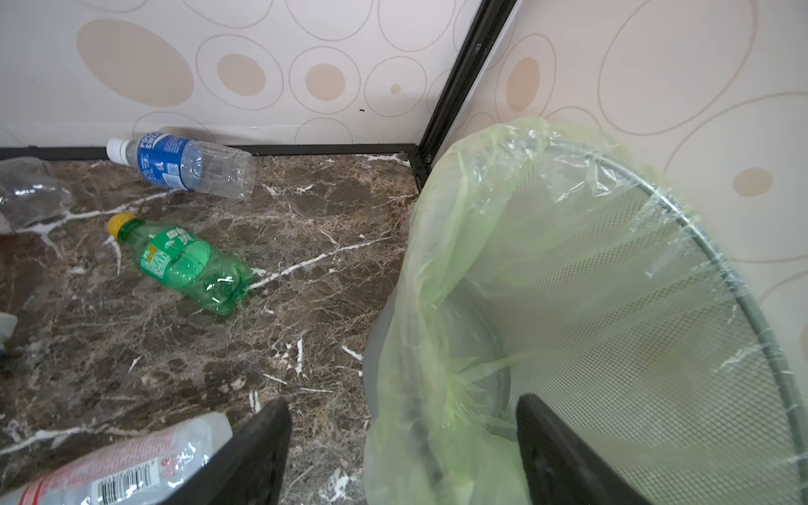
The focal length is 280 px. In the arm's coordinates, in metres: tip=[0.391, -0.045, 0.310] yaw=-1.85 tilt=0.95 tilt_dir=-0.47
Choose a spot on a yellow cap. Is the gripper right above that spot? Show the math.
Yellow cap: at (122, 218)
Spot straight below the gripper: (339, 403)
Offset right in the image ≈ -0.266 m
Offset up in the image ≈ 0.180 m
Image right, in the arm's axes = (cos(yaw), sin(yaw)) = (cos(-1.85), sin(-1.85)) = (-0.276, -0.961)
Image up, in the arm's axes = (-sin(yaw), cos(yaw)) = (0.961, -0.276)
Move = offset right · image right + offset up · image up = -0.266 · (-0.276, -0.961) + 0.180 · (0.961, -0.276) = (0.246, 0.206) m
Goal = tip + move = (0.391, -0.045) + (0.246, 0.206) = (0.637, 0.161) m
Length of the move = √(0.246² + 0.206²) = 0.321 m
Lined up (within 0.02 m)? 0.321 ≥ 0.02, so no
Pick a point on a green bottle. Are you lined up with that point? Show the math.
Green bottle: at (178, 258)
Spot straight below the gripper: (339, 403)
Offset right in the image ≈ -0.191 m
Offset up in the image ≈ 0.134 m
Image right, in the arm's axes = (cos(yaw), sin(yaw)) = (cos(-1.85), sin(-1.85)) = (-0.276, -0.961)
Image up, in the arm's axes = (-sin(yaw), cos(yaw)) = (0.961, -0.276)
Move = offset right · image right + offset up · image up = -0.191 · (-0.276, -0.961) + 0.134 · (0.961, -0.276) = (0.181, 0.147) m
Goal = tip + move = (0.391, -0.045) + (0.181, 0.147) = (0.572, 0.102) m
Length of the move = √(0.181² + 0.147²) = 0.233 m
Lined up (within 0.02 m)? 0.233 ≥ 0.02, so no
